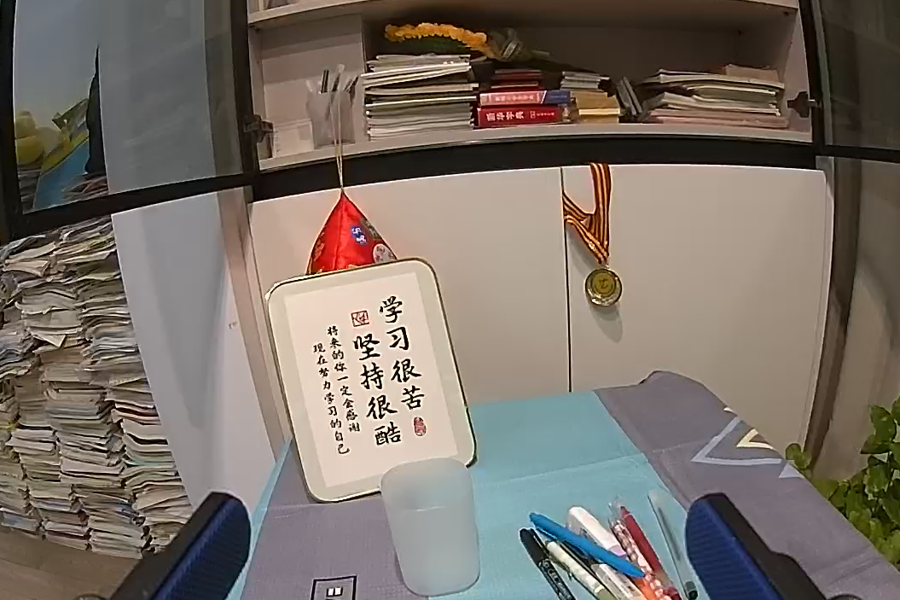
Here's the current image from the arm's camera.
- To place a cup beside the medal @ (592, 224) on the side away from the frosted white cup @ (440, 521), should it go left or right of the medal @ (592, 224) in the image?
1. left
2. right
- 2
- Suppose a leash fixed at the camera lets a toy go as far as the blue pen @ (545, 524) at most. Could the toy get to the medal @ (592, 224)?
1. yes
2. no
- 2
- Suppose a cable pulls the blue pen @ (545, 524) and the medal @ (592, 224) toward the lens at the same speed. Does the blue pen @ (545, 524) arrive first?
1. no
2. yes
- 2
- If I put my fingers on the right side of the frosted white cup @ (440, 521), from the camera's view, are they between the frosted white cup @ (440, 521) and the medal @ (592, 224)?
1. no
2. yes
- 2
